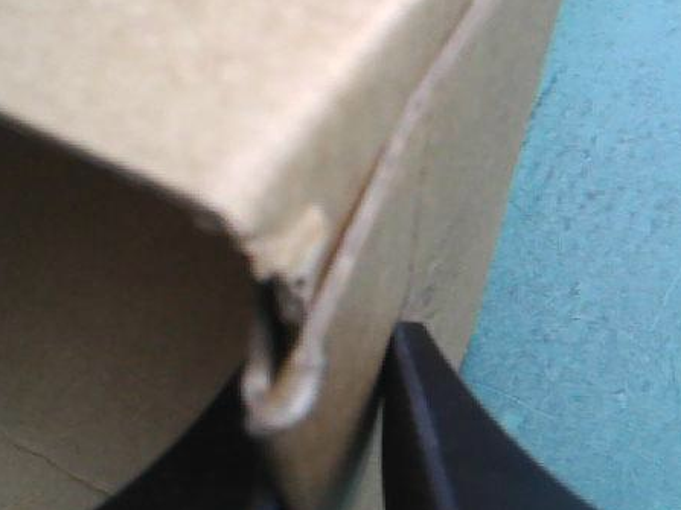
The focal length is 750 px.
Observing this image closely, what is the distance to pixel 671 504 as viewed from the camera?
0.776 ft

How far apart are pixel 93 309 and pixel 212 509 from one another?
15.5cm

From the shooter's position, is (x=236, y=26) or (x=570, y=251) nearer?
(x=236, y=26)

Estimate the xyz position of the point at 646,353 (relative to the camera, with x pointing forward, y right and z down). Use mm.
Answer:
(257, 101, 32)

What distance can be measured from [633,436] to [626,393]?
0.044 feet

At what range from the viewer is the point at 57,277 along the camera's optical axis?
8.55 inches

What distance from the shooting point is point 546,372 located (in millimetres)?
256

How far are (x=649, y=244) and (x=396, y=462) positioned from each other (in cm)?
20.3

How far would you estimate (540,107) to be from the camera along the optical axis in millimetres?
304

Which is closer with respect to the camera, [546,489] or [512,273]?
[546,489]

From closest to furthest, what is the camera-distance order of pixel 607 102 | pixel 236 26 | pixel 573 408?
pixel 236 26, pixel 573 408, pixel 607 102

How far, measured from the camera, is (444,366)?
105 millimetres

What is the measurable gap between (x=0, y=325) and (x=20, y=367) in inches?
0.53

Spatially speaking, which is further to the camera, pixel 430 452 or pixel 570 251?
pixel 570 251

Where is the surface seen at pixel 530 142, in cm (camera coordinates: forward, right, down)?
(29.7, 7.6, -4.5)

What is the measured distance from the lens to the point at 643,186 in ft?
0.931

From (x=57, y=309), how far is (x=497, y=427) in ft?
0.527

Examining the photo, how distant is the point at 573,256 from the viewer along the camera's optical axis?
0.274 meters

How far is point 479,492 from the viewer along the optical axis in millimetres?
77

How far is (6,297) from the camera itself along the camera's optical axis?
219 millimetres

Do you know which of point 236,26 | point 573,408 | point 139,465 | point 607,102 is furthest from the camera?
point 607,102

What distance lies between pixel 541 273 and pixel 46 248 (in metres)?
0.166

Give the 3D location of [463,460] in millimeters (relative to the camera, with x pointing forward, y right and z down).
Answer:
(83, 13, 22)
